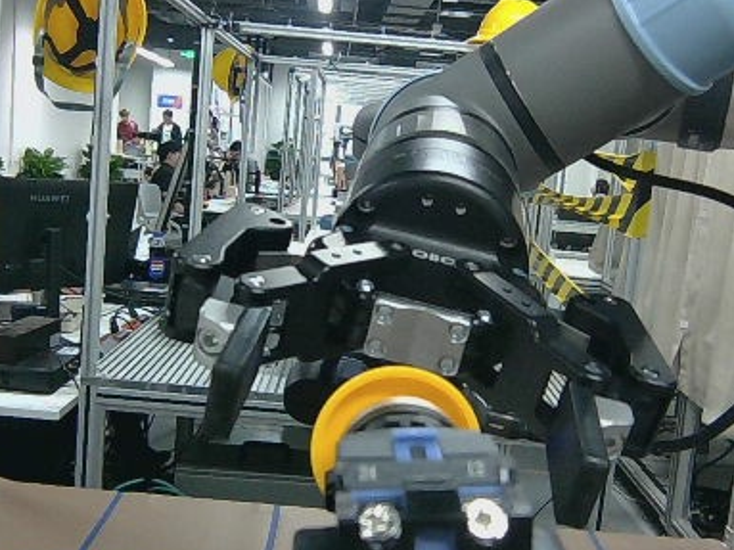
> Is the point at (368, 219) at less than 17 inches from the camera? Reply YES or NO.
YES.
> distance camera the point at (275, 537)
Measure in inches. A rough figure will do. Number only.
50
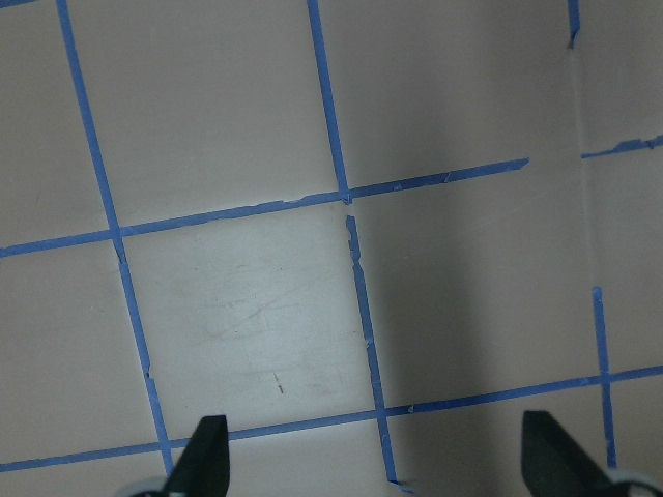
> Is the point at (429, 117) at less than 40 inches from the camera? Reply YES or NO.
YES.
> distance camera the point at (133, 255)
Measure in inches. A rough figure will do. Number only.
20
